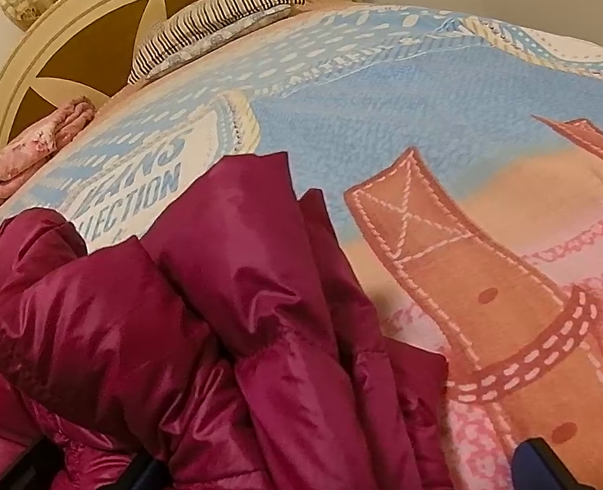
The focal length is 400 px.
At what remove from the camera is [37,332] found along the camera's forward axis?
7.8cm

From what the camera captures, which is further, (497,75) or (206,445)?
(497,75)

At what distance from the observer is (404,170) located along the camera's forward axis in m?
0.21

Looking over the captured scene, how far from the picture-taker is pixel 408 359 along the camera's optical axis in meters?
0.11

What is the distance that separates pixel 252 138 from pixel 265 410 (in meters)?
0.29

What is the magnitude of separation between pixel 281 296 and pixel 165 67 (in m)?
1.36

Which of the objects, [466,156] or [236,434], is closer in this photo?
[236,434]

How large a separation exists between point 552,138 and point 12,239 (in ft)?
0.80

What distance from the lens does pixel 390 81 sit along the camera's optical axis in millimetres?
339

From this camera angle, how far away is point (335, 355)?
8.5 centimetres

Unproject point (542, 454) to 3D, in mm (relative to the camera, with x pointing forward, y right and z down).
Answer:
(73, 56, 47)

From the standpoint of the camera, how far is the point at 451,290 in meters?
0.14

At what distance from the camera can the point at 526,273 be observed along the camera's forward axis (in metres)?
0.13

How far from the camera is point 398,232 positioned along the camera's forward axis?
0.18 metres

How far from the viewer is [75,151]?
869mm

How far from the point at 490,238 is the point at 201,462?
0.435ft

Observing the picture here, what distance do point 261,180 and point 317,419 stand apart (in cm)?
6.0

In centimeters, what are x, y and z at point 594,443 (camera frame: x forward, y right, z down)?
(7.5, 7.6, 4.8)

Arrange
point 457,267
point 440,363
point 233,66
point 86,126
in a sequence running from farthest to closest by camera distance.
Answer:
point 86,126, point 233,66, point 457,267, point 440,363

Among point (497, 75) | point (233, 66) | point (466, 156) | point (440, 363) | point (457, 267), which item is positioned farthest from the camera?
point (233, 66)

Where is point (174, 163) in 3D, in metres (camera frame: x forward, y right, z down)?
(0.384, -0.126, -0.084)

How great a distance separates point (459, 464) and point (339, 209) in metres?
0.14
